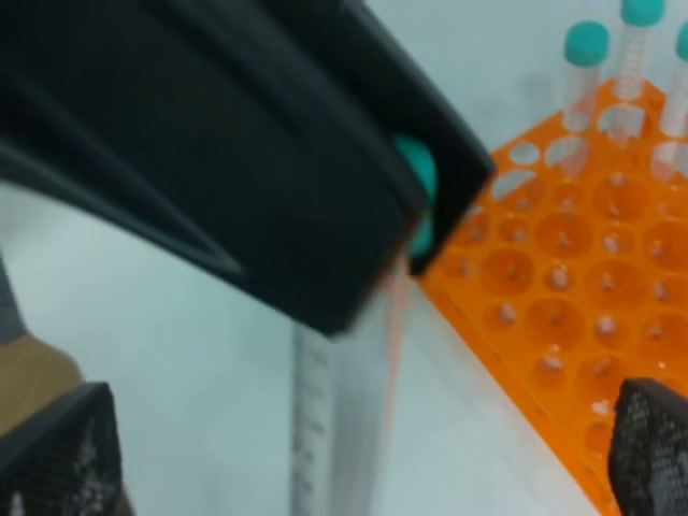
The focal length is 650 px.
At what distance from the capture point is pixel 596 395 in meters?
0.31

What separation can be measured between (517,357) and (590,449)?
55 millimetres

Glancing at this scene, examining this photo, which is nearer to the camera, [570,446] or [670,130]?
[570,446]

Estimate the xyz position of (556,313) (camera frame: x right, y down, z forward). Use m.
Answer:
(0.108, 0.028, 0.340)

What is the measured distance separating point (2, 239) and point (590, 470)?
0.42 m

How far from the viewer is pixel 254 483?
370 millimetres

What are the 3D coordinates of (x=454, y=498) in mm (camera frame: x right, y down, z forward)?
(55, 123, 340)

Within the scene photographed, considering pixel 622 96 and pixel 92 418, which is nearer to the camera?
pixel 92 418

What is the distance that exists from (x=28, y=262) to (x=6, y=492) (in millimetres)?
422

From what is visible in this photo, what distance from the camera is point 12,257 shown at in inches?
18.75

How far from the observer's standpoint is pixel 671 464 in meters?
0.11

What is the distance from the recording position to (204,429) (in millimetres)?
390

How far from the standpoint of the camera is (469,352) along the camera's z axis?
380 mm

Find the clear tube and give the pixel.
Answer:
[344,430]

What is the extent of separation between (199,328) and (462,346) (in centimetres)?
16.7

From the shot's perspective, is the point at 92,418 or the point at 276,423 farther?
the point at 276,423

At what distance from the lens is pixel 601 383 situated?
31.1cm

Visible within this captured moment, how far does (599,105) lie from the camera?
1.262ft
